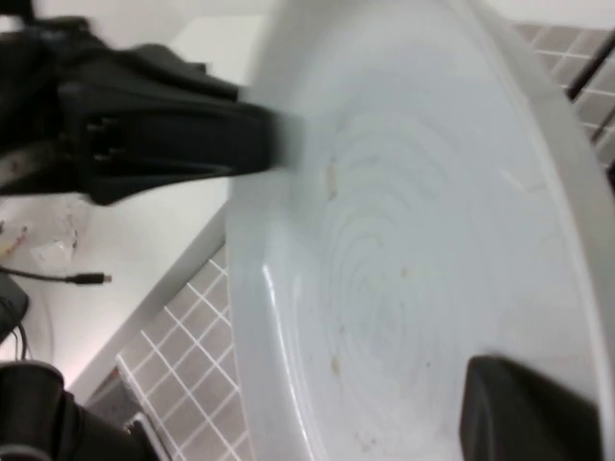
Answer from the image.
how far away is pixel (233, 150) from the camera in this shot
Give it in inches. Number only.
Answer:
7.8
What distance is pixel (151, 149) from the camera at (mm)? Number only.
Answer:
192
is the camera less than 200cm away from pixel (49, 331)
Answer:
yep
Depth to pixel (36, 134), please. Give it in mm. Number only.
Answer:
192
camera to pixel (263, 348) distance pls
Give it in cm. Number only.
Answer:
23.5
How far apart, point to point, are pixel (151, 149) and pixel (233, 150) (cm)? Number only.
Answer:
2.7
